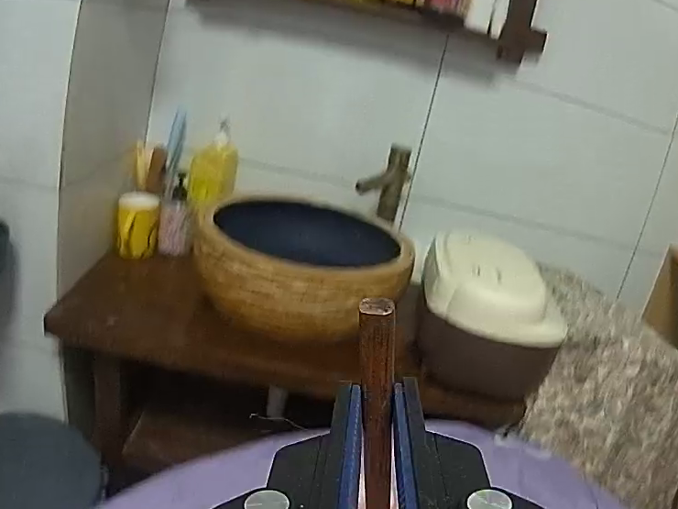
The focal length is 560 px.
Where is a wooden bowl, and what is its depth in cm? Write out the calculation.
Location: (291, 269)
Edge pixels: (194, 245), (400, 295)
Span in the image = √((400 - 194)² + (295 - 245)²) = 212 px
True span ≈ 33.4 cm
Distance = focal length × true span / span in the image = 560 × 33.4 / 212 = 88.2 cm
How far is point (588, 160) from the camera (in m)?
1.21
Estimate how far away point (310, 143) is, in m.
1.16
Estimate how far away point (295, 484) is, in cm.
8.9
